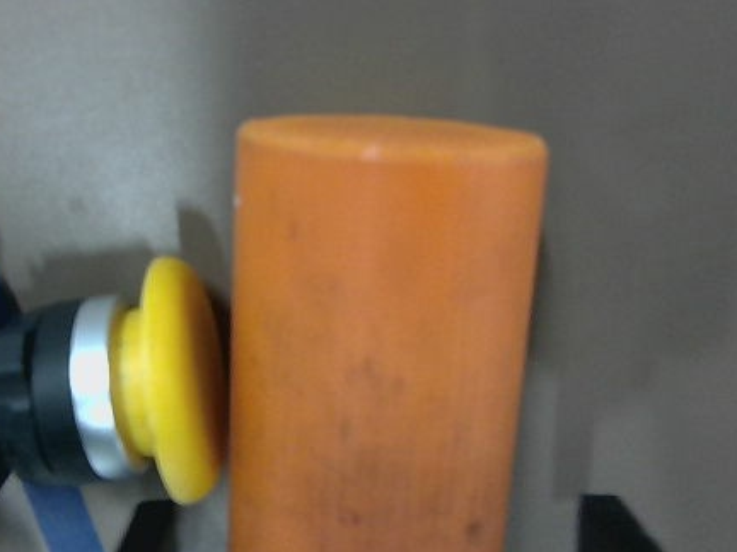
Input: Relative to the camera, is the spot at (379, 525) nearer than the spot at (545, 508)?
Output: yep
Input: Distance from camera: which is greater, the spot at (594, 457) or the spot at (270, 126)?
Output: the spot at (594, 457)
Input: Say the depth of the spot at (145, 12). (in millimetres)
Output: ~131 millimeters
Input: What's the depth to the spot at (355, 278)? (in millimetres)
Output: ~105 millimeters
